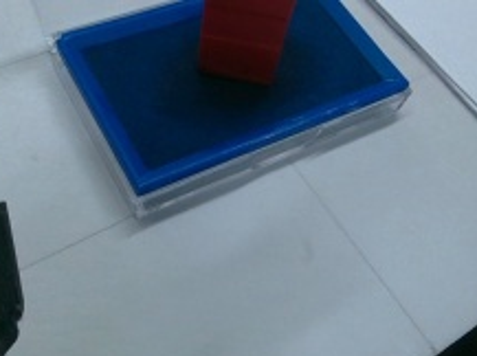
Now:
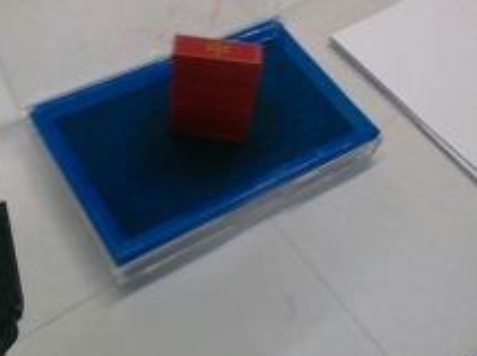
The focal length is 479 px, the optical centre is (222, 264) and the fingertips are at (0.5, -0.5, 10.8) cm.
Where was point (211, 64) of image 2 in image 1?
[244, 4]
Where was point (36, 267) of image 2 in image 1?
[55, 193]
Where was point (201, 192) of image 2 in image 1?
[225, 130]
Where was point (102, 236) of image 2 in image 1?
[123, 166]
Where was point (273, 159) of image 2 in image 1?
[300, 103]
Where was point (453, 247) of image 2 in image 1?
[475, 205]
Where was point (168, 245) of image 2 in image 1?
[189, 180]
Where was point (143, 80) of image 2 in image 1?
[174, 16]
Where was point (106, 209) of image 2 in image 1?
[129, 140]
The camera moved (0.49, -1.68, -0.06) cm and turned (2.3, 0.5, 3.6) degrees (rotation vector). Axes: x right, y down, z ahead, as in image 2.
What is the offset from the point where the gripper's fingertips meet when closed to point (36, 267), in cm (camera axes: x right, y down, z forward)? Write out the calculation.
In image 1: (55, 193)
Lens distortion: small
Without the rotation = (55, 193) rotated by (-2.3, -0.5, -3.6) degrees = (48, 223)
Parallax in y = 223 − 267 = -44 px
Pixels from centre = 223 − 264 = -41 px
Depth = (focal length × move down − pixels from centre × move ahead) / parallax = (479 × (-1.68) − (-41) × (-0.06)) / (-44) = (-804.72 − 2.46) / (-44) = -807.18 / (-44) = 18.3 cm
Right of the camera = (x − centre x) × depth / focal length = (36 − 222) × 18.3 / 479 = -7.1 cm
Down from the camera = (y − centre y) × depth / focal length = (267 − 264) × 18.3 / 479 = 0.1 cm
From the fingertips = (right, down, depth) − fingertips = (-7.1, 0.1, 18.3) − (0.5, -0.5, 10.8) = (-7.6, 0.6, 7.5) cm
Between the fingers? no
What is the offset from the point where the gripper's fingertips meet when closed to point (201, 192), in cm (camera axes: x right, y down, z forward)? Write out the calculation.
In image 1: (225, 130)
Lens distortion: small
Without the rotation = (225, 130) rotated by (-2.3, -0.5, -3.6) degrees = (213, 151)
Parallax in y = 151 − 192 = -41 px
Pixels from centre = 151 − 264 = -113 px
Depth = (focal length × move down − pixels from centre × move ahead) / parallax = (479 × (-1.68) − (-113) × (-0.06)) / (-41) = (-804.72 − 6.78) / (-41) = -811.5 / (-41) = 19.8 cm
Right of the camera = (x − centre x) × depth / focal length = (201 − 222) × 19.8 / 479 = -0.9 cm
Down from the camera = (y − centre y) × depth / focal length = (192 − 264) × 19.8 / 479 = -3.0 cm
From the fingertips = (right, down, depth) − fingertips = (-0.9, -3.0, 19.8) − (0.5, -0.5, 10.8) = (-1.4, -2.5, 9.0) cm
Between the fingers? no
